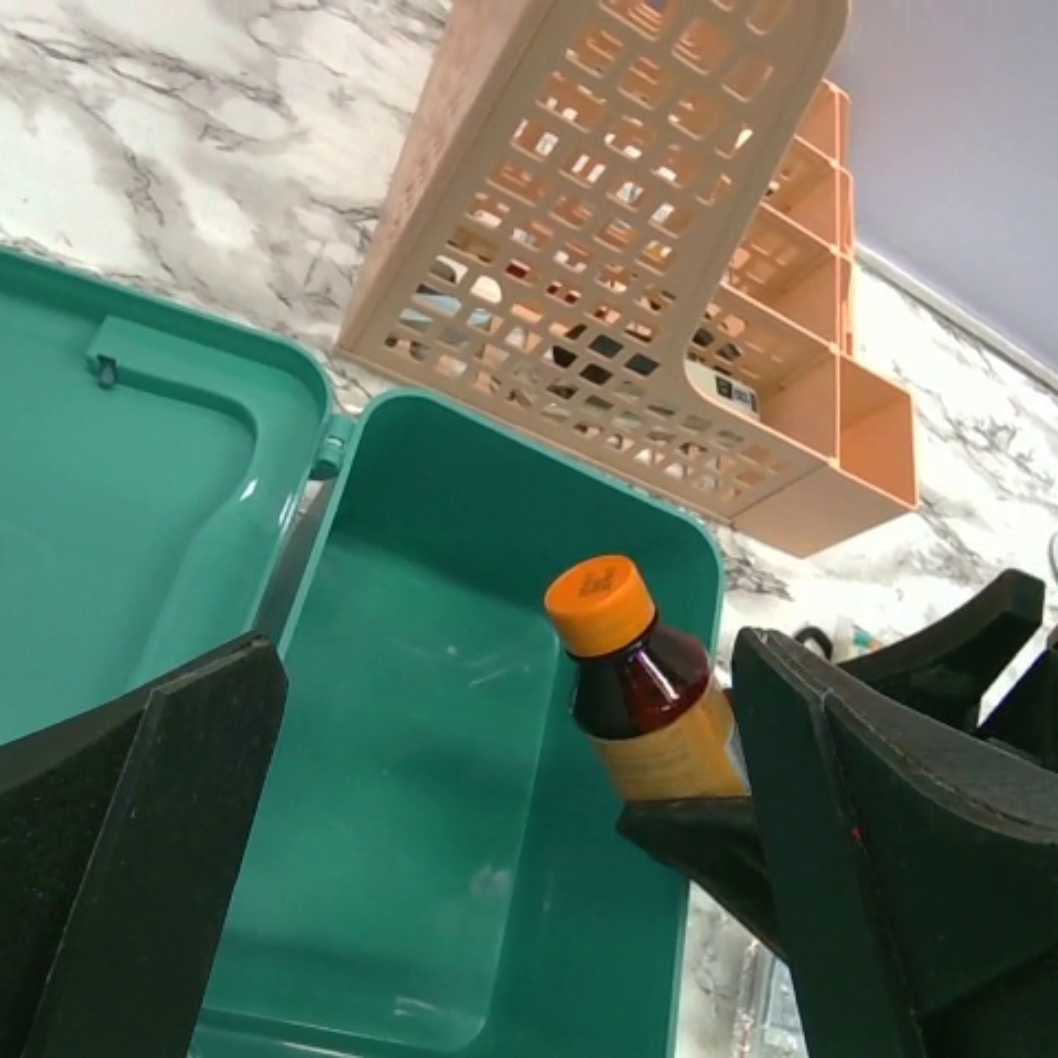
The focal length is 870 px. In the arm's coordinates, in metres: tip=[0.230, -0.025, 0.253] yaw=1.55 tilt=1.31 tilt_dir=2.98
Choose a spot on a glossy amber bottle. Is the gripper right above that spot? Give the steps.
Glossy amber bottle: at (651, 704)
Going straight down, the gripper lands at: (242, 798)
Gap right in the image ≈ 0.079 m
Gap up in the image ≈ 0.012 m
Image right, in the arm's axes = (cos(yaw), sin(yaw)) = (cos(1.55), sin(1.55)) = (0.021, 1.000)
Image up, in the arm's axes = (-sin(yaw), cos(yaw)) = (-1.000, 0.021)
Move = gap right × image right + gap up × image up = 0.079 × (0.021, 1.000) + 0.012 × (-1.000, 0.021) = (-0.010, 0.079) m
Target = tip + move = (0.230, -0.025) + (-0.010, 0.079) = (0.220, 0.054) m
Length of the move = √((-0.010)² + 0.079²) = 0.080 m
Lined up (within 0.02 m)? 0.080 ≥ 0.02, so no
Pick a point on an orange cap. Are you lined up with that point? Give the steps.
Orange cap: at (600, 607)
Going straight down, the gripper lands at: (242, 798)
Gap right in the image ≈ 0.058 m
Gap up in the image ≈ 0.035 m
Image right, in the arm's axes = (cos(yaw), sin(yaw)) = (cos(1.55), sin(1.55)) = (0.021, 1.000)
Image up, in the arm's axes = (-sin(yaw), cos(yaw)) = (-1.000, 0.021)
Move = gap right × image right + gap up × image up = 0.058 × (0.021, 1.000) + 0.035 × (-1.000, 0.021) = (-0.034, 0.059) m
Target = tip + move = (0.230, -0.025) + (-0.034, 0.059) = (0.196, 0.034) m
Length of the move = √((-0.034)² + 0.059²) = 0.068 m
Lined up (within 0.02 m)? 0.068 ≥ 0.02, so no
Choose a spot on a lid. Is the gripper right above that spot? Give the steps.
Lid: at (71, 527)
Going straight down, the gripper lands at: (242, 798)
Gap right in the image ≈ -0.078 m
Gap up in the image ≈ 0.075 m
Image right, in the arm's axes = (cos(yaw), sin(yaw)) = (cos(1.55), sin(1.55)) = (0.021, 1.000)
Image up, in the arm's axes = (-sin(yaw), cos(yaw)) = (-1.000, 0.021)
Move = gap right × image right + gap up × image up = -0.078 × (0.021, 1.000) + 0.075 × (-1.000, 0.021) = (-0.077, -0.076) m
Target = tip + move = (0.230, -0.025) + (-0.077, -0.076) = (0.153, -0.101) m
Length of the move = √((-0.077)² + (-0.076)²) = 0.108 m
Lined up (within 0.02 m)? 0.108 ≥ 0.02, so no
